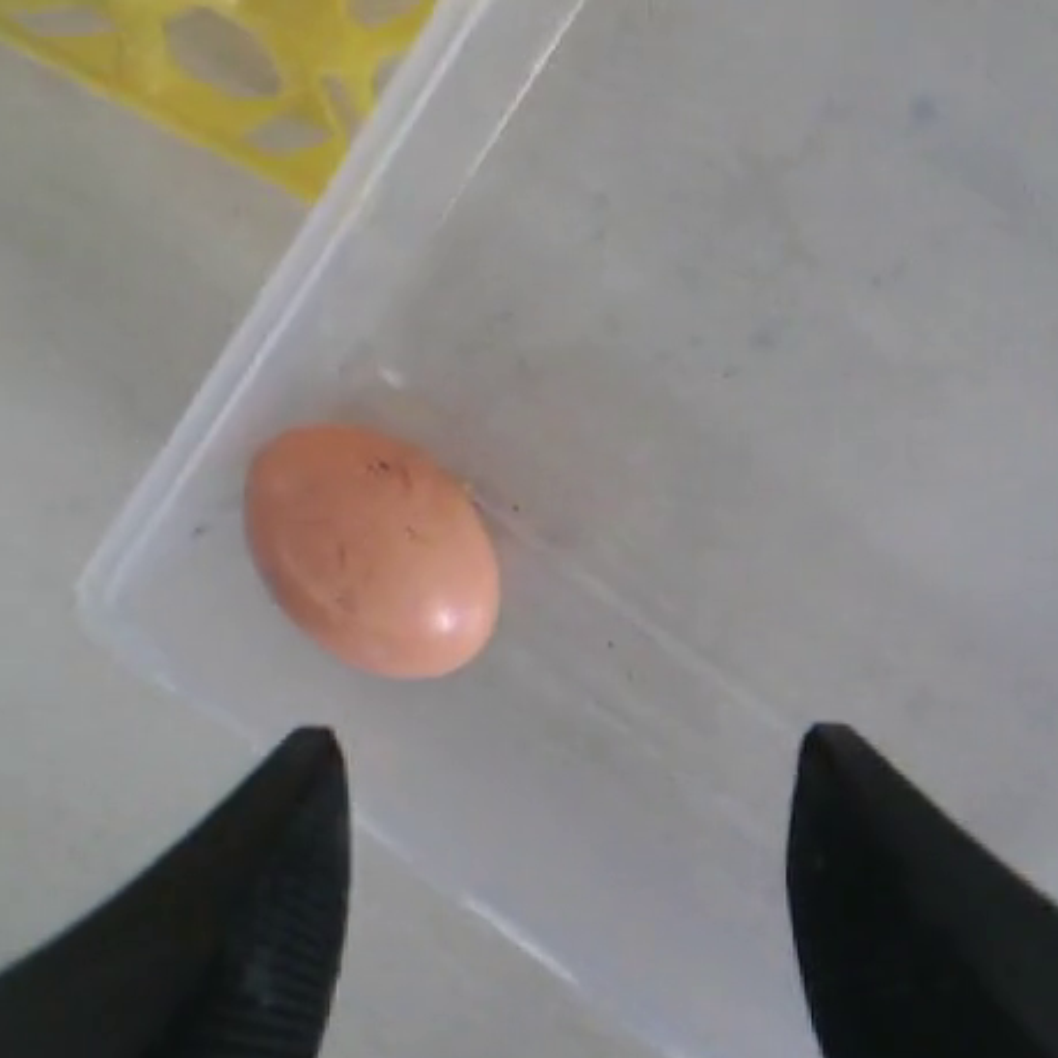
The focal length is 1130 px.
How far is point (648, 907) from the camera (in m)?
0.283
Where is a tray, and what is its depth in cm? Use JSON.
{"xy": [280, 58], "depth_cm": 23.8}
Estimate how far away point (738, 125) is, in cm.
23.2
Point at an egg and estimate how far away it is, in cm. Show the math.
Pixel: (369, 549)
Edge pixels: (268, 441), (478, 651)
Span in pixels = sqrt((478 - 268)^2 + (651 - 441)^2) = 297 px
Real span ≈ 5.8 cm
Distance = focal length * real span / span in pixels = 1130 * 5.8 / 297 = 22.1 cm
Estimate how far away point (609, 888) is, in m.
0.283
